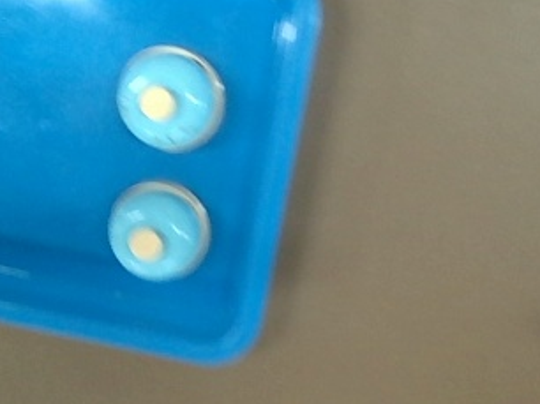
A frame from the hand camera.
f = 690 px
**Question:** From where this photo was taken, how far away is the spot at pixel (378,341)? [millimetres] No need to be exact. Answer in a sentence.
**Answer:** Seen from the camera, the spot at pixel (378,341) lies at a depth of 472 millimeters.

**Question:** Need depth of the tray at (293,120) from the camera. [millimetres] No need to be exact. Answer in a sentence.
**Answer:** From where the picture was taken, the tray at (293,120) is about 416 millimeters away.

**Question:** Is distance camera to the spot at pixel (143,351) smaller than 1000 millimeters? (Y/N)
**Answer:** Y

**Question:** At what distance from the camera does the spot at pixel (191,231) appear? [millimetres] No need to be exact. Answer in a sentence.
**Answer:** The distance between the lens and the spot at pixel (191,231) is 436 millimeters.

